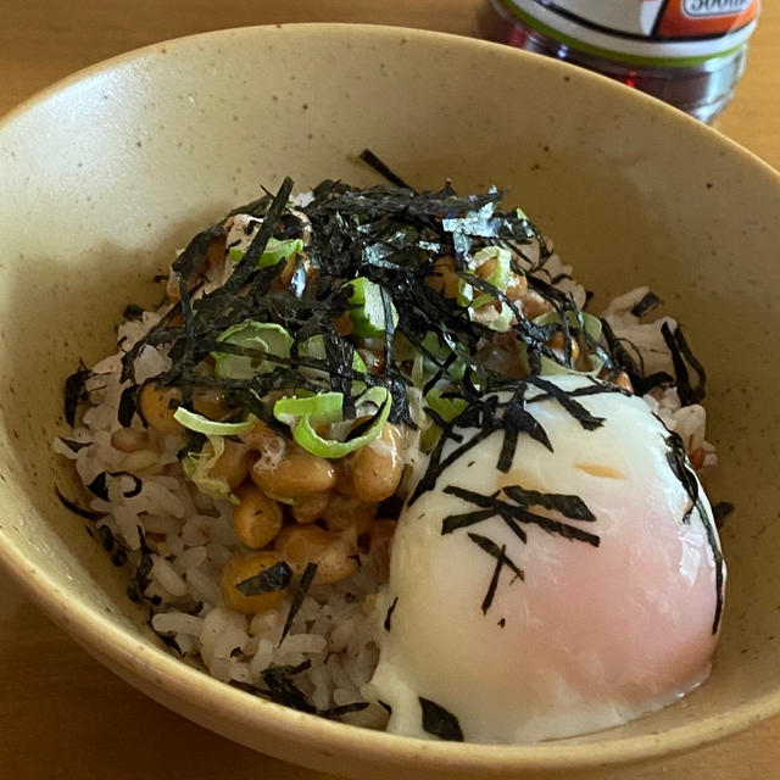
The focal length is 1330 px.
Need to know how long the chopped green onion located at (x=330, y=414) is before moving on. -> 1.7 centimetres
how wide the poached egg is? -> 5.9 centimetres
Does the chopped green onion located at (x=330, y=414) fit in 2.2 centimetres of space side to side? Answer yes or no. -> Yes
